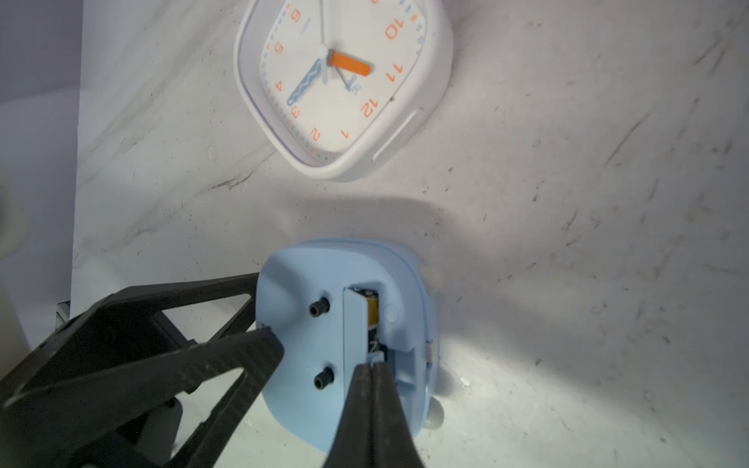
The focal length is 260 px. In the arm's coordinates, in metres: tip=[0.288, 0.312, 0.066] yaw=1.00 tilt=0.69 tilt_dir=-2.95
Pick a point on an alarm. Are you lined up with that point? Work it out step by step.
Alarm: pixel (299, 284)
Where the gripper would land if it went straight down: (417, 333)
Offset right in the picture ~ -0.042 m
Offset up in the picture ~ 0.027 m
Picture right, in the arm's axes = (cos(yaw), sin(yaw)) = (cos(1.00), sin(1.00)) = (0.540, 0.841)
Picture up, in the arm's axes = (-sin(yaw), cos(yaw)) = (-0.841, 0.540)
Move = offset right * picture right + offset up * picture up = -0.042 * (0.540, 0.841) + 0.027 * (-0.841, 0.540) = (-0.045, -0.021) m
Target = tip + move = (0.288, 0.312) + (-0.045, -0.021) = (0.243, 0.291) m
Distance to move = sqrt((-0.045)**2 + (-0.021)**2) = 0.050 m
Lined up (within 0.02 m)? 0.050 >= 0.02, so no
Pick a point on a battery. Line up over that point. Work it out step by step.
Battery: pixel (373, 316)
Where the gripper would land if it went straight down: (417, 333)
Offset right in the picture ~ -0.004 m
Offset up in the picture ~ 0.018 m
Picture right, in the arm's axes = (cos(yaw), sin(yaw)) = (cos(1.00), sin(1.00)) = (0.540, 0.841)
Picture up, in the arm's axes = (-sin(yaw), cos(yaw)) = (-0.841, 0.540)
Move = offset right * picture right + offset up * picture up = -0.004 * (0.540, 0.841) + 0.018 * (-0.841, 0.540) = (-0.017, 0.006) m
Target = tip + move = (0.288, 0.312) + (-0.017, 0.006) = (0.271, 0.318) m
Distance to move = sqrt((-0.017)**2 + 0.006**2) = 0.018 m
Already lined up (within 0.02 m)? 0.018 < 0.02, so yes
